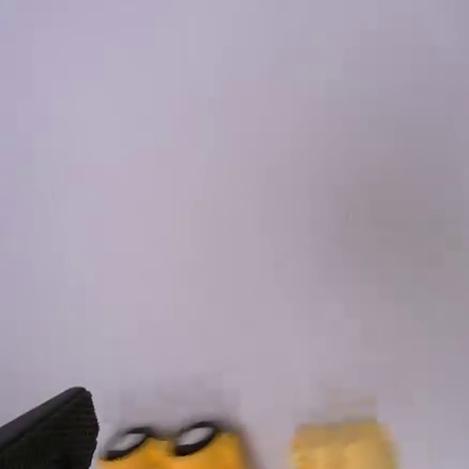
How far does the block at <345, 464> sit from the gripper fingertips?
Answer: 130 millimetres away.
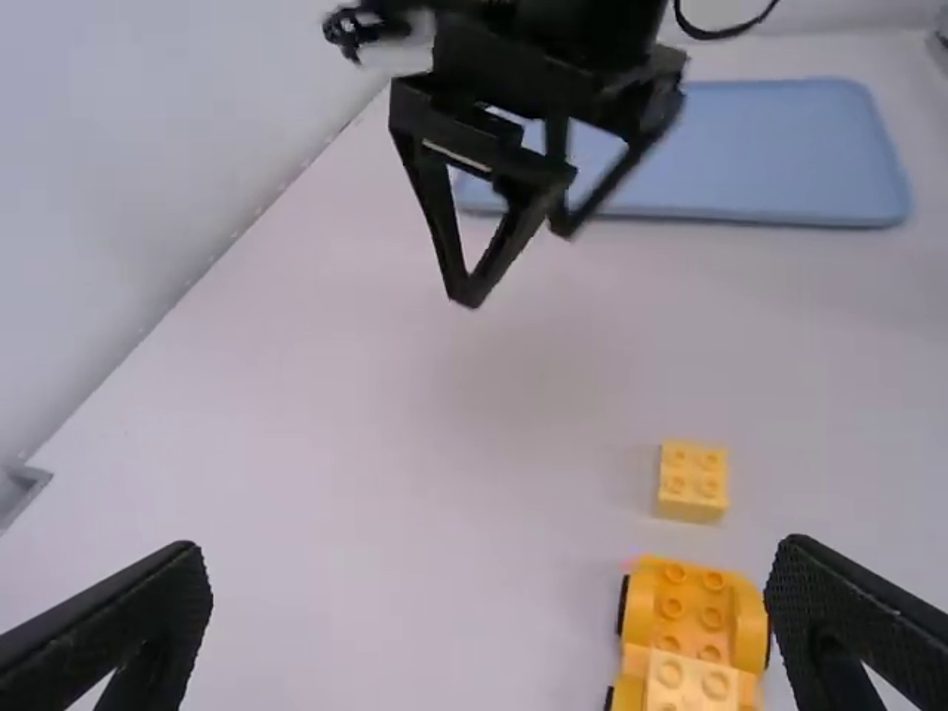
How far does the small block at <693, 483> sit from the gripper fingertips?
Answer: 226 millimetres away.
